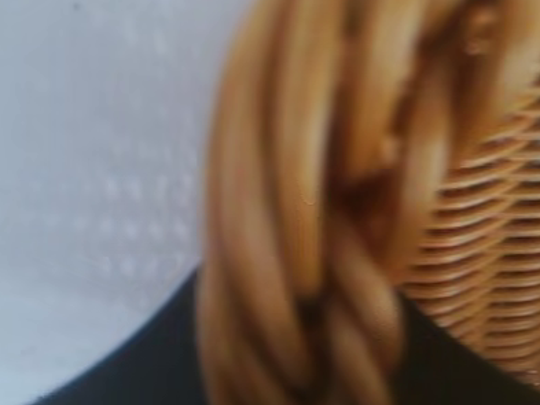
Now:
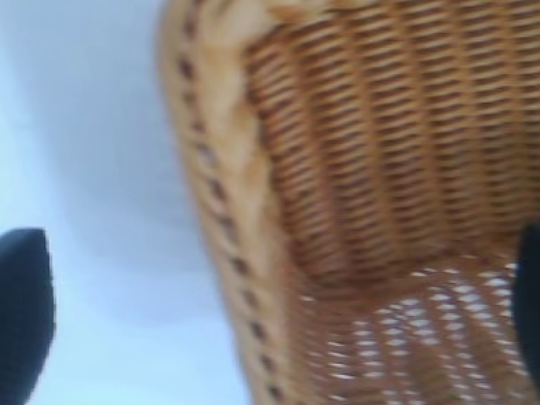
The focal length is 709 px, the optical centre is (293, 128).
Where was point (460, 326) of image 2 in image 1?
out of view
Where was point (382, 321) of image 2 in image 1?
out of view
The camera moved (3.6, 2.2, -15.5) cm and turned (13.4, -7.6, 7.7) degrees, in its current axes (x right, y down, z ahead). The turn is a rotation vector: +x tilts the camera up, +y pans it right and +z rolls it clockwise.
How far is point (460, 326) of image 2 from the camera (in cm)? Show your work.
Match in image 1: out of view, so can't triangulate
Estimated depth ≈ 30.7 cm
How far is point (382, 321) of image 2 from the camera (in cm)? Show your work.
Match in image 1: out of view, so can't triangulate
Estimated depth ≈ 31.4 cm
